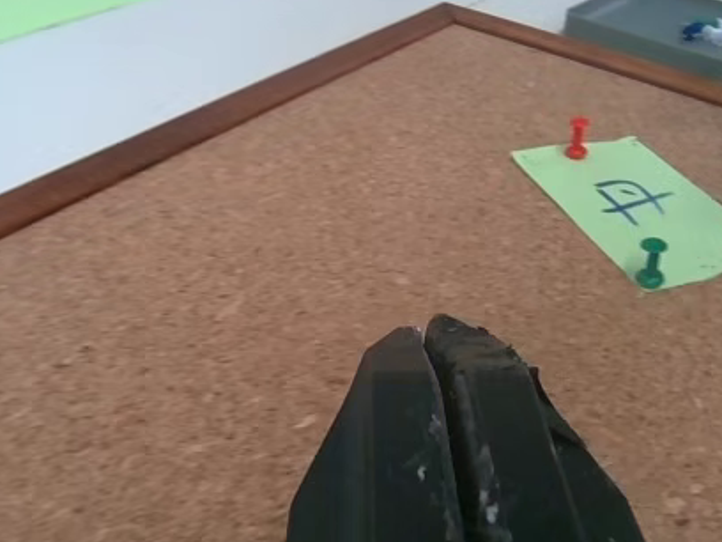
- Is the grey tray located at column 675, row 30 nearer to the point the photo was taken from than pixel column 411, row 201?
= No.
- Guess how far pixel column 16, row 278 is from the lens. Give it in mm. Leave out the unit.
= 182
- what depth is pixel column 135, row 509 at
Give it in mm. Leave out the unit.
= 131
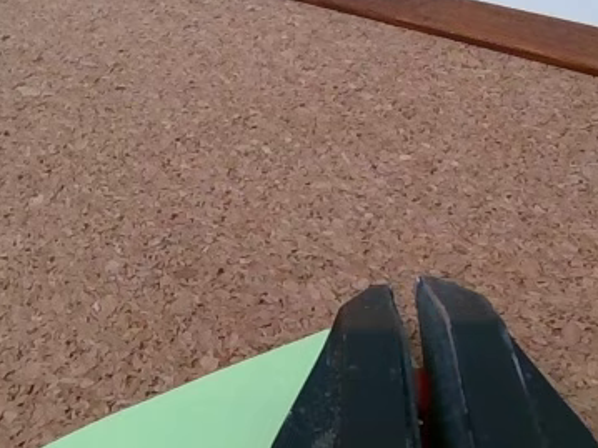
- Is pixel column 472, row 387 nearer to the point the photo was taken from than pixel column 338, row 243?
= Yes.
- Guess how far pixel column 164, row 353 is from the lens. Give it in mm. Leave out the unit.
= 110
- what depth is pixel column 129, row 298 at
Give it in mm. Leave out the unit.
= 119
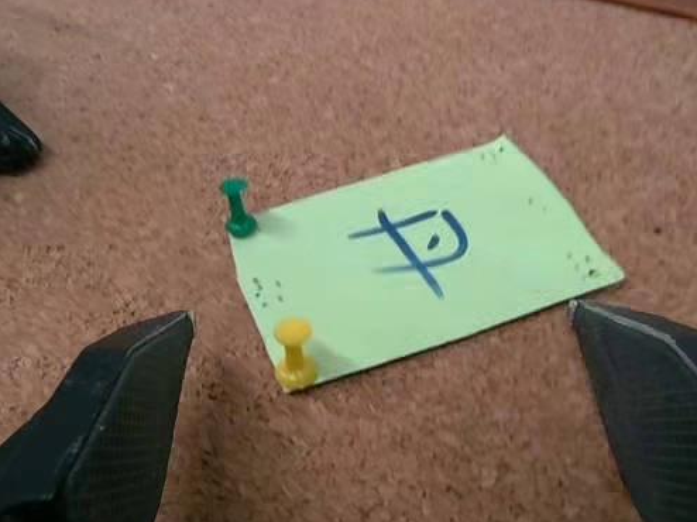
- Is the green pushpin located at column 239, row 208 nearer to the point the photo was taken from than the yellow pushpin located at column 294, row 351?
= No.
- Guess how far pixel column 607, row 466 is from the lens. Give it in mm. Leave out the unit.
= 91
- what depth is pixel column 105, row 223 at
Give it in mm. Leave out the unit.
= 142
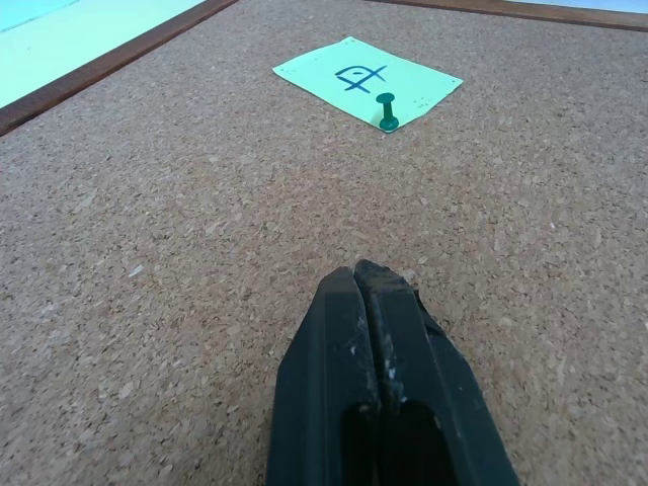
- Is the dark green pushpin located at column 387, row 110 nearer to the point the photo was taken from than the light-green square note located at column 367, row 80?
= Yes.
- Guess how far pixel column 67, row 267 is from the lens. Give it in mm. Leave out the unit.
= 117
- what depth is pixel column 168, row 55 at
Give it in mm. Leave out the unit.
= 213
